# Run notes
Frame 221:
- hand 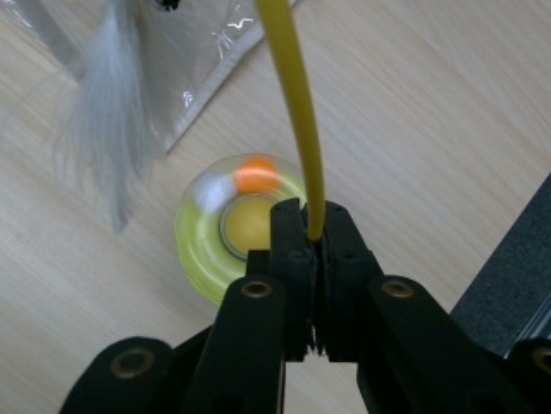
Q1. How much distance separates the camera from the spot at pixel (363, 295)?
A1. about 7.4 centimeters

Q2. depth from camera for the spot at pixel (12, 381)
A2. about 26.2 centimeters

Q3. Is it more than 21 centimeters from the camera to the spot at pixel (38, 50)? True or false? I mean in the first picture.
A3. true

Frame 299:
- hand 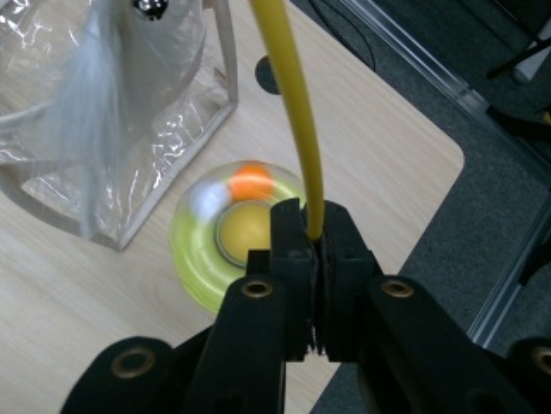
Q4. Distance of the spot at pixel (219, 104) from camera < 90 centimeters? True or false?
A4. true

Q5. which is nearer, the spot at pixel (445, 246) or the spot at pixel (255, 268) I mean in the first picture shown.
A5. the spot at pixel (255, 268)

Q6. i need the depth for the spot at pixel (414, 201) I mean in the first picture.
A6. about 31.0 centimeters

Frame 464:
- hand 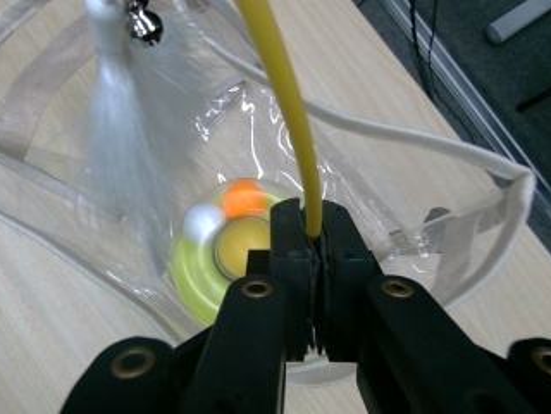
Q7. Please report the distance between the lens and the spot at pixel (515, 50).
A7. about 119.6 centimeters

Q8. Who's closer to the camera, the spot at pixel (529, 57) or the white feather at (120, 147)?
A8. the white feather at (120, 147)

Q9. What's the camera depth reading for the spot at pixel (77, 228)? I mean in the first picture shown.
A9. about 27.3 centimeters

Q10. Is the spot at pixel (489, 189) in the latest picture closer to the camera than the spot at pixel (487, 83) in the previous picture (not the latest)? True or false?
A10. true

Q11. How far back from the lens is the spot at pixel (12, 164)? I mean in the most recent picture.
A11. about 25.1 centimeters

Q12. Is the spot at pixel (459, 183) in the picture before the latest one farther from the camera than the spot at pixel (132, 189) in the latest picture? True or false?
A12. true

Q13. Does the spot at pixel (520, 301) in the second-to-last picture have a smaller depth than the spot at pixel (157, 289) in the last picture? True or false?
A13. false

